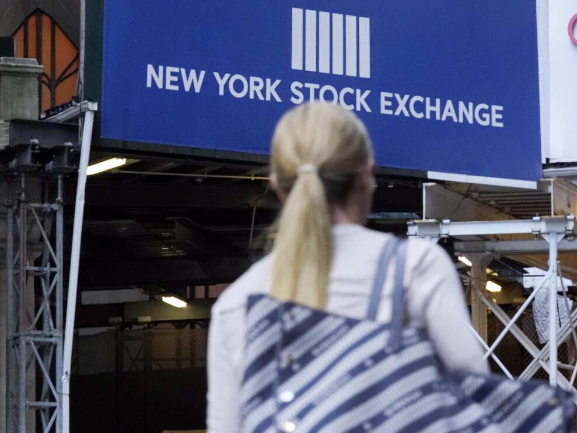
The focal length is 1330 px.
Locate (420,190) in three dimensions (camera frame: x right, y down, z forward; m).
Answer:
(2.07, -0.40, 20.72)

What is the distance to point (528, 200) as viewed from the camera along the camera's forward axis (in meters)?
18.8

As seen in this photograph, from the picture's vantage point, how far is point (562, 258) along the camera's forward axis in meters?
21.3

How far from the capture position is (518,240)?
17695 millimetres

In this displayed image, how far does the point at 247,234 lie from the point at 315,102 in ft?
71.1

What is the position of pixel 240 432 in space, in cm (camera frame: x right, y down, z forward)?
(-10, 46, 282)

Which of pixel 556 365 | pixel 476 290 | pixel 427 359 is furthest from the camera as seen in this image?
pixel 476 290

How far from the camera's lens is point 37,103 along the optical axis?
1723 cm

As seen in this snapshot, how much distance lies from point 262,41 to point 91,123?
245 centimetres

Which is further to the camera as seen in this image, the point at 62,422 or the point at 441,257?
the point at 62,422

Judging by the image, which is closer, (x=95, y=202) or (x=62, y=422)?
(x=62, y=422)

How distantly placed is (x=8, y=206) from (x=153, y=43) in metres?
2.85

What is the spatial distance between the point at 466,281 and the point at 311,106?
68.4 feet

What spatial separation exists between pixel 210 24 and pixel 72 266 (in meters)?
3.38

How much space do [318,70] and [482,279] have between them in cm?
368

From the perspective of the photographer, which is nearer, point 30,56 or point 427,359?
point 427,359

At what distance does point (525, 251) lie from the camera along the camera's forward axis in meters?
17.6

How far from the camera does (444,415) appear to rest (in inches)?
104

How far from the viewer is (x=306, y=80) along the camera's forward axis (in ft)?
55.0

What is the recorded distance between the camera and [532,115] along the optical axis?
17550 millimetres

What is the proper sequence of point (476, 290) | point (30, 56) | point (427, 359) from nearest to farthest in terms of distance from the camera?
point (427, 359), point (476, 290), point (30, 56)

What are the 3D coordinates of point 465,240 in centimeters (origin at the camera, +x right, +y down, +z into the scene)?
(237, 32, 1772)

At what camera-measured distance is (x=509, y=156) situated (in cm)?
1748
